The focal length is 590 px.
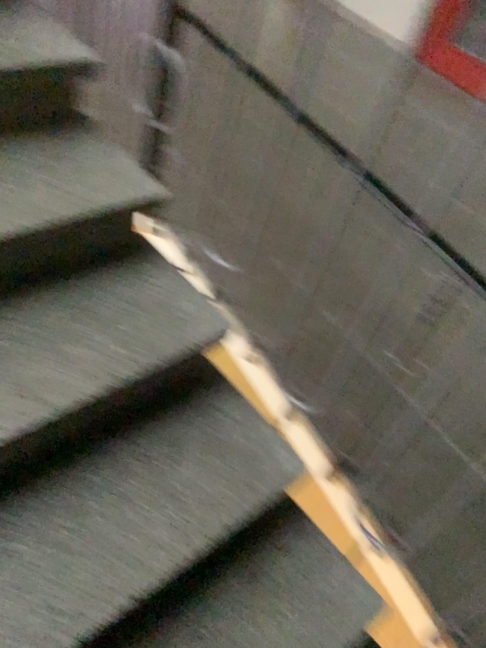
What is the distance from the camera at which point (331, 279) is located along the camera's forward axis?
2591mm

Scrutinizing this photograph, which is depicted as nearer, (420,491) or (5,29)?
(5,29)

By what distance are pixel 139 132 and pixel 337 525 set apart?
2.45 m

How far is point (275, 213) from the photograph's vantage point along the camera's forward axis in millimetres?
2914

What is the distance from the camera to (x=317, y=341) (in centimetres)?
236

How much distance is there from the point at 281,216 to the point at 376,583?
169 centimetres

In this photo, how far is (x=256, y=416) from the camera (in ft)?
4.50

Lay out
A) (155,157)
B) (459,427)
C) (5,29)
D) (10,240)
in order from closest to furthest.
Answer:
(10,240)
(5,29)
(459,427)
(155,157)

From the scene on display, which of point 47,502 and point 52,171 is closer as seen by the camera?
point 47,502

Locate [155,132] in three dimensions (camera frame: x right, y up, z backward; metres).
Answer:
(-0.48, 1.05, -3.20)

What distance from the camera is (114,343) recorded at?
1.16 meters

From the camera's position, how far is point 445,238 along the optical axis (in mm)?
3192

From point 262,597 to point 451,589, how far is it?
2.84ft

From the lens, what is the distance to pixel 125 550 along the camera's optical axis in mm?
1061

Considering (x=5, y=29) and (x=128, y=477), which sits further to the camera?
(x=5, y=29)

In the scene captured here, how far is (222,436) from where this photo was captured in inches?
49.7

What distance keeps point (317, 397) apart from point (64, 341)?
1.27 meters

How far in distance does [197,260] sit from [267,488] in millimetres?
1451

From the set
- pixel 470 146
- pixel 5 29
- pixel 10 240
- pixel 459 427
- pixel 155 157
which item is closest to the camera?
pixel 10 240

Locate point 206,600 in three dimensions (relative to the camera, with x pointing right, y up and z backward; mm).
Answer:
(-73, -549, -1176)

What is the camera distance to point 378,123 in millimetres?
3994

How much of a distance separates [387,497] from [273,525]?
788mm

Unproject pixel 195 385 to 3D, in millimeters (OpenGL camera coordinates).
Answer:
(-105, -135, -1286)
